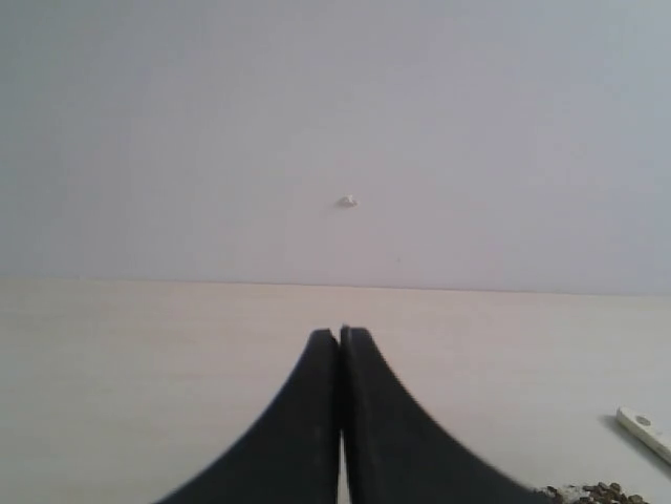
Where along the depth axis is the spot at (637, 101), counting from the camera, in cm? 66.1 cm.
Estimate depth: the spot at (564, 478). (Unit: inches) 16.6 in.
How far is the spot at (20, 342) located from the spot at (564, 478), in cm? 52.1 cm.
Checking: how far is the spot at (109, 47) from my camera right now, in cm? 56.7 cm.
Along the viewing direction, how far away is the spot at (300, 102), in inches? 24.1 in.
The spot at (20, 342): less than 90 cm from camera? Yes.
